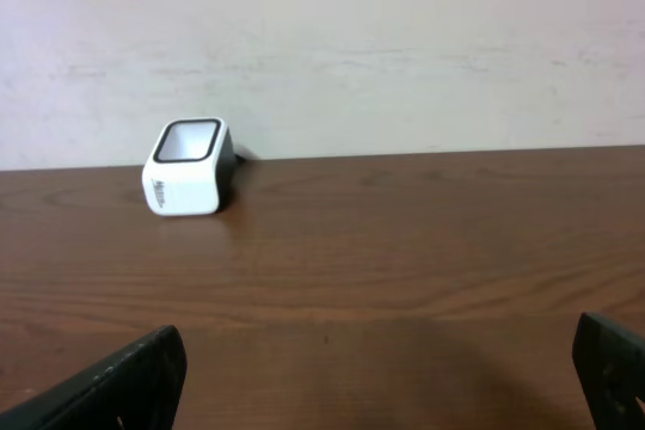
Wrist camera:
**Please estimate how far the small white barcode scanner lies ahead of the gripper tips along its pointing axis. Measure in millimetres. Answer in JSON.**
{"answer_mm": 353}

**Which way, and how far, should the hand shift sideways to be centered on the small white barcode scanner in millimetres? Answer in JSON. Count right as positive.**
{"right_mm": -211}

